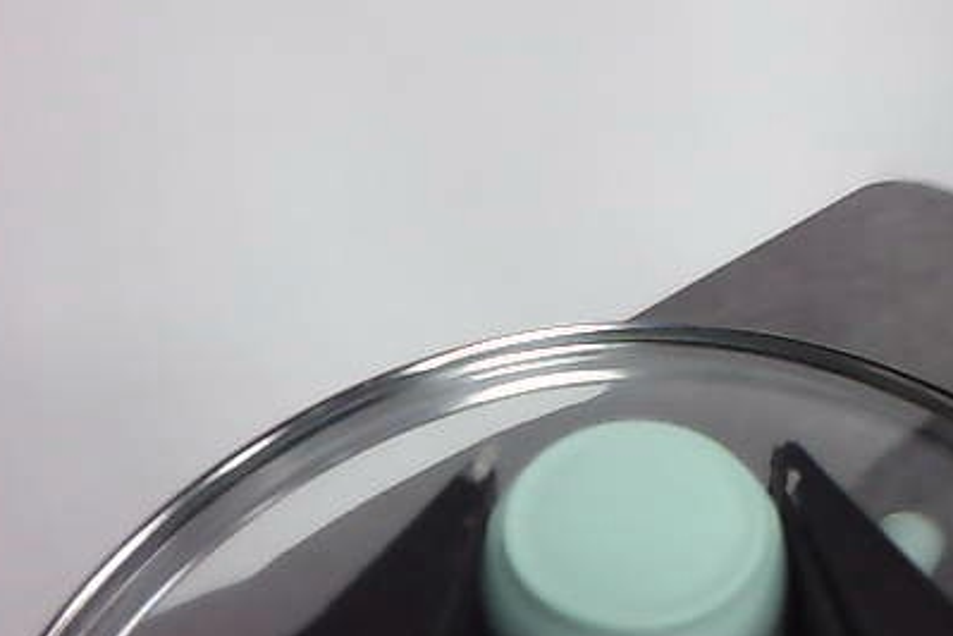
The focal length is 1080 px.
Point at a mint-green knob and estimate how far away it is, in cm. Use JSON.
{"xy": [634, 555], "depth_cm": 10.0}
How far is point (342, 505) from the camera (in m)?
0.16
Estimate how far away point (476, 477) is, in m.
0.11
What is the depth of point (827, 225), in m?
1.03
